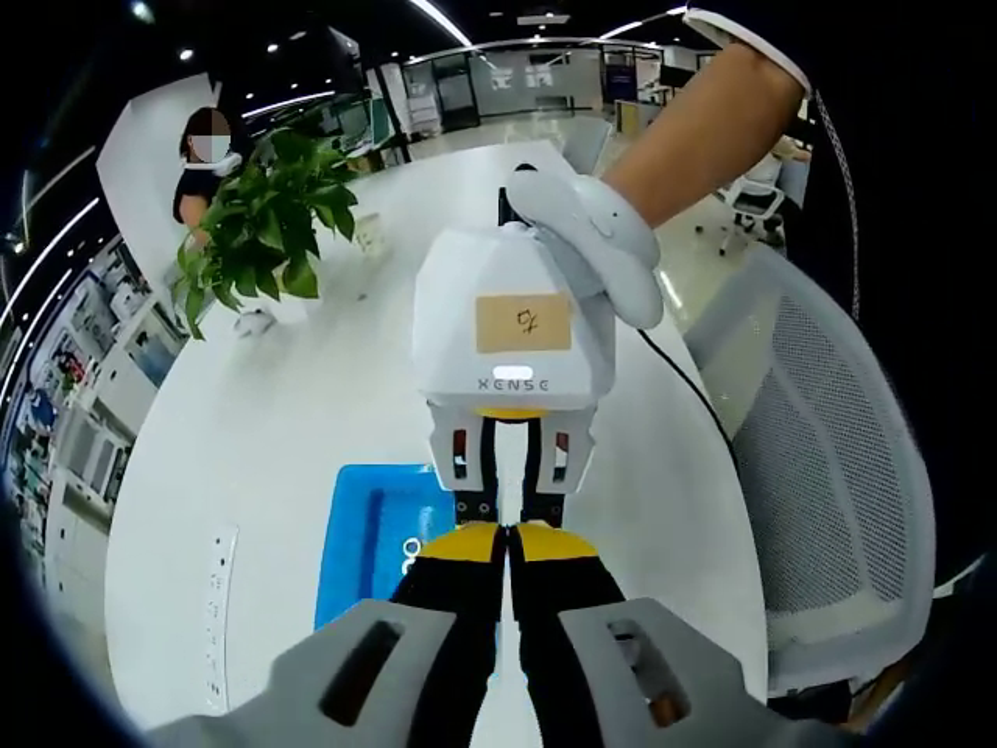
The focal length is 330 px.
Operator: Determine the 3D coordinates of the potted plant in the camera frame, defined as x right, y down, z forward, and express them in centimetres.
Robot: (-33.3, -20.4, 31.5)
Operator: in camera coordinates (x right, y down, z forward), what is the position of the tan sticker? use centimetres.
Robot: (0.3, -1.5, 8.9)
